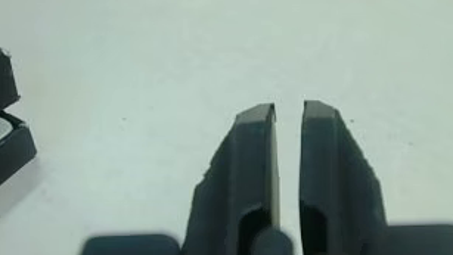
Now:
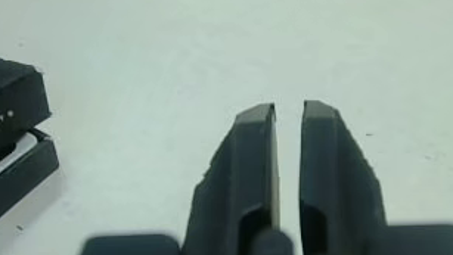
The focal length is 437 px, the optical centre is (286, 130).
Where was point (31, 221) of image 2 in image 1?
[9, 209]
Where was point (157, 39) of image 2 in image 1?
[138, 25]
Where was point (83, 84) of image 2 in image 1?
[62, 71]
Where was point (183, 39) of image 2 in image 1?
[166, 25]
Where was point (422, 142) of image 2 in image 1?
[406, 128]
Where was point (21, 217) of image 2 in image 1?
out of view
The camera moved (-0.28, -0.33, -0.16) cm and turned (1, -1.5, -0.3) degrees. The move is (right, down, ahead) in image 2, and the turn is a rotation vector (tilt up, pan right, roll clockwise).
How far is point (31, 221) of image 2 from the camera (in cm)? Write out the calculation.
Same point in image 1: (9, 209)
Lens distortion: small
Without the rotation = (9, 209) rotated by (-1, 1.5, 0.3) degrees = (23, 214)
Shift in x = 23 - 31 = -8 px, too small to triangulate
Depth: about 19.6 cm
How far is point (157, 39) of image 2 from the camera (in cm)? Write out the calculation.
Same point in image 1: (138, 25)
Lens distortion: small
Without the rotation = (138, 25) rotated by (-1, 1.5, 0.3) degrees = (152, 33)
Shift in y = 33 - 39 = -6 px, too small to triangulate
Depth: about 30.9 cm
